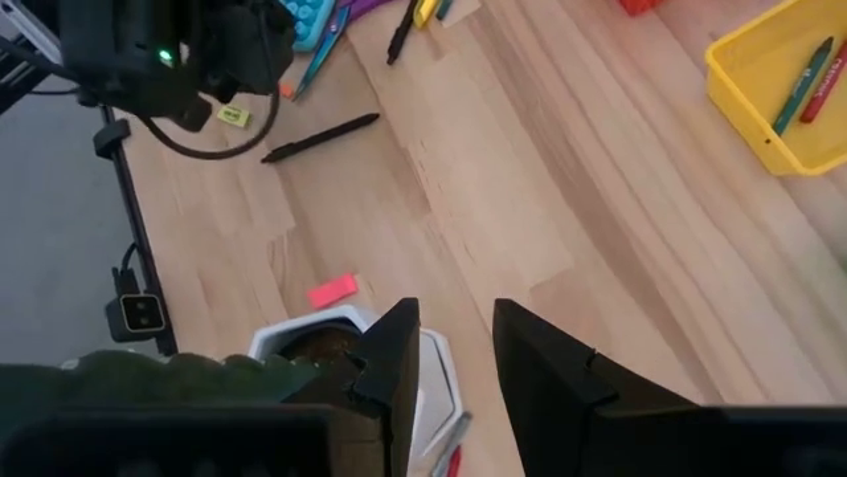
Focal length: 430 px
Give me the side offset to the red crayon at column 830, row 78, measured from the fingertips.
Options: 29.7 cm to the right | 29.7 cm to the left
29.7 cm to the right
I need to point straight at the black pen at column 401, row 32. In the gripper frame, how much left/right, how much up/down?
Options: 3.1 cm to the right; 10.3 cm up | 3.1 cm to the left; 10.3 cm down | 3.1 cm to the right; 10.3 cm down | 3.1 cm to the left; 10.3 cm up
3.1 cm to the left; 10.3 cm up
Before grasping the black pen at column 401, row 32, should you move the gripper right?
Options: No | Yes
No
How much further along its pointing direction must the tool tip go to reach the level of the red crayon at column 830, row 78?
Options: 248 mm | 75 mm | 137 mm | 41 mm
248 mm
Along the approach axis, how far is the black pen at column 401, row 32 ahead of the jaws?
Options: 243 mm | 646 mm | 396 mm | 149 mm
396 mm
